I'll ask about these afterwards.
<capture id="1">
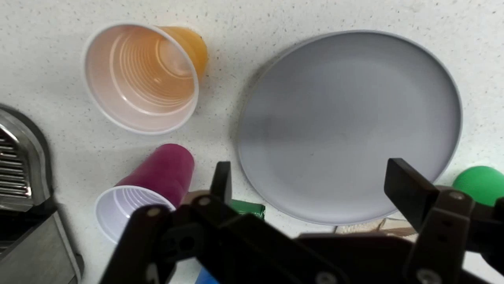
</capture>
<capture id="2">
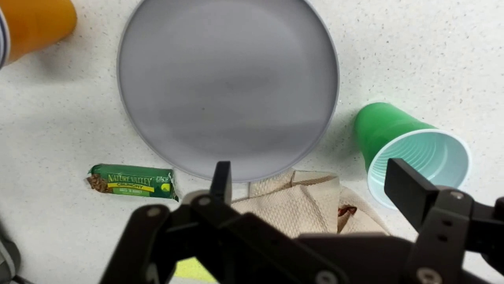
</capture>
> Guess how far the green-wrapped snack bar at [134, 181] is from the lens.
0.409 metres
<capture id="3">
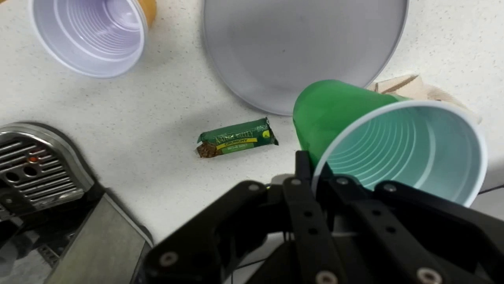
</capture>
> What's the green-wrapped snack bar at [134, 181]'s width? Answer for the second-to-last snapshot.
0.042 metres
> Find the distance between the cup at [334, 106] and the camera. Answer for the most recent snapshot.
0.158 metres
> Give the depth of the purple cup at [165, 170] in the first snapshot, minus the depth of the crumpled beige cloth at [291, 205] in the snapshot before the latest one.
-0.095 metres
